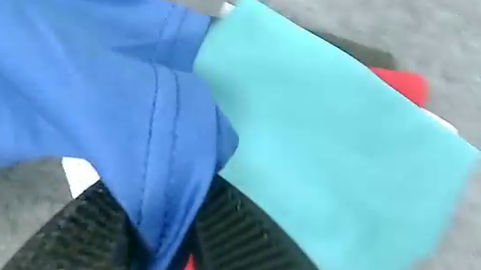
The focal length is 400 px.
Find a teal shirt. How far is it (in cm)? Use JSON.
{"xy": [330, 169], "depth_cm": 22.5}
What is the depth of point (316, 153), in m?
0.229
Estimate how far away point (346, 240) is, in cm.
21.5
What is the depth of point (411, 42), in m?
0.313
